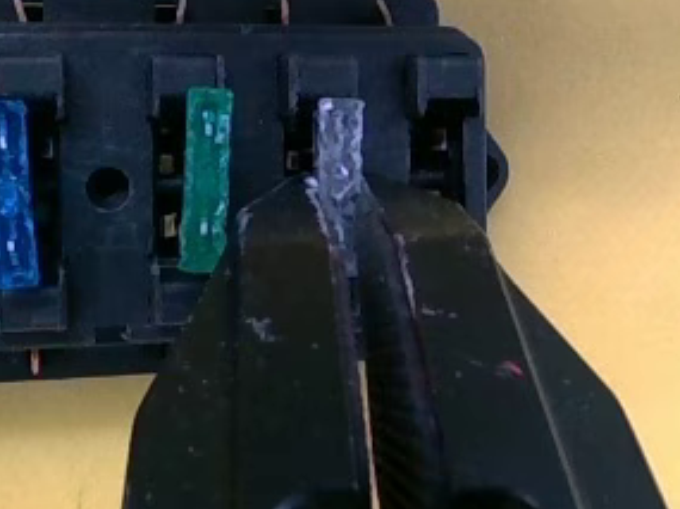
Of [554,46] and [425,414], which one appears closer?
[425,414]

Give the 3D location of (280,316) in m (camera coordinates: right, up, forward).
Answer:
(-0.004, -0.004, 0.071)

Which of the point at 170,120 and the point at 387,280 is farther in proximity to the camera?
the point at 170,120

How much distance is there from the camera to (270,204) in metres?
0.094

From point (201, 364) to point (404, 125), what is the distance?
5.1cm

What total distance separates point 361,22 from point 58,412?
65mm

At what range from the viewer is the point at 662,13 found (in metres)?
0.144

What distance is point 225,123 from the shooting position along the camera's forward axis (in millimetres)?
99

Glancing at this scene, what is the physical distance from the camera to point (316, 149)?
0.346ft

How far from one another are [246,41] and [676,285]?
3.07 inches

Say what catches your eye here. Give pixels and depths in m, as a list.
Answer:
- grey fuse [340,139]: 0.104 m

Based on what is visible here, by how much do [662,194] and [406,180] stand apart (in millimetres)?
53

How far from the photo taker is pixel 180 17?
0.117m

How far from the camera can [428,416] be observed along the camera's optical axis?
2.55 inches

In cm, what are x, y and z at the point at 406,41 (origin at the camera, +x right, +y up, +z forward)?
(0.8, 2.5, 11.0)

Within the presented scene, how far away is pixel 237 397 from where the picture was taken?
0.065 metres

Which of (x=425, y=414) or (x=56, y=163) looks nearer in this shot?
(x=425, y=414)

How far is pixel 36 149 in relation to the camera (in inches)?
3.87
